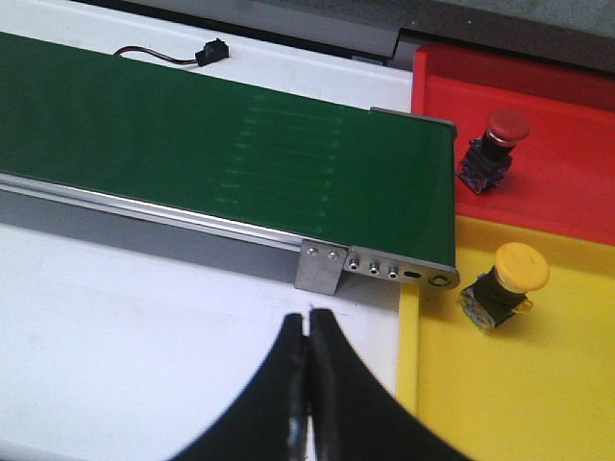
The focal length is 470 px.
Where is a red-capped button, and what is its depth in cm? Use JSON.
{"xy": [506, 124], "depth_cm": 41.4}
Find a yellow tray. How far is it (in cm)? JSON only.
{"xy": [522, 391], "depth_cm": 35.3}
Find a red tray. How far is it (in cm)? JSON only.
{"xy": [558, 186], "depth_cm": 48.2}
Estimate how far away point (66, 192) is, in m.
0.340
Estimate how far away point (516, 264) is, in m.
0.330
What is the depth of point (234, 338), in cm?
35.8
